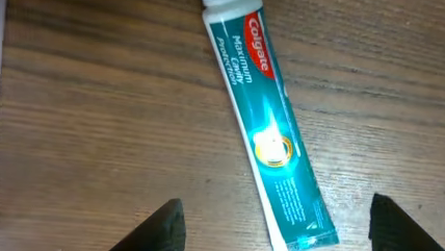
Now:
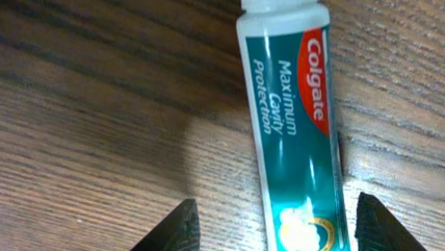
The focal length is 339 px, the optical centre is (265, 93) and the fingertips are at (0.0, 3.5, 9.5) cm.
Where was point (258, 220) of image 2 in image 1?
[242, 150]
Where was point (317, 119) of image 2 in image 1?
[264, 70]
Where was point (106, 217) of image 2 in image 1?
[134, 164]
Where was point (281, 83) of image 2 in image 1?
[236, 50]
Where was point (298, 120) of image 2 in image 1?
[252, 72]
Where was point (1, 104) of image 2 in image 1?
[49, 95]
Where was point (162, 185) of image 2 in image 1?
[170, 135]
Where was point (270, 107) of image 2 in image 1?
[233, 67]
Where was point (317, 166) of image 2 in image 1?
[271, 101]
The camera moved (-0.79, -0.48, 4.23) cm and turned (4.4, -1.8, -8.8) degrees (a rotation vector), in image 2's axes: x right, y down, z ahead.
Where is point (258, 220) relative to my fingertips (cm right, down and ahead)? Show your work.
Same point in image 1: (242, 150)
Lens distortion: small
Corrected for the turn = (242, 150) rotated by (-4.4, 1.8, 8.8) degrees = (242, 173)
Parallax in y = 173 − 220 = -47 px
Pixels from centre = 173 − 93 = 80 px
Depth = (focal length × move down − pixels from centre × move ahead) / parallax = (339 × (-0.48) − 80 × 4.23) / (-47) = (-162.72 − 338.4) / (-47) = -501.12 / (-47) = 10.7 cm
Right of the camera = (x − centre x) × depth / focal length = (258 − 265) × 10.7 / 339 = -0.2 cm
Down from the camera = (y − centre y) × depth / focal length = (220 − 93) × 10.7 / 339 = 4.0 cm
From the fingertips = (right, down, depth) − fingertips = (-0.2, 4.0, 10.7) − (0.0, 3.5, 9.5) = (-0.2, 0.5, 1.2) cm
Between the fingers? maybe
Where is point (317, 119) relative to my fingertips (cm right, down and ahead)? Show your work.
Same point in image 1: (264, 70)
Lens distortion: small
Corrected for the turn = (264, 70) rotated by (-4.4, 1.8, 8.8) degrees = (276, 97)
Parallax in x = 276 − 317 = -41 px
Pixels from centre = 276 − 265 = 11 px
Depth = (focal length × move right − pixels from centre × move ahead) / parallax = (339 × (-0.79) − 11 × 4.23) / (-41) = (-267.81 − 46.53) / (-41) = -314.34 / (-41) = 7.7 cm
Right of the camera = (x − centre x) × depth / focal length = (317 − 265) × 7.7 / 339 = 1.2 cm
Down from the camera = (y − centre y) × depth / focal length = (119 − 93) × 7.7 / 339 = 0.6 cm
From the fingertips = (right, down, depth) − fingertips = (1.2, 0.6, 7.7) − (0.0, 3.5, 9.5) = (1.2, -2.9, -1.8) cm
Between the fingers? no
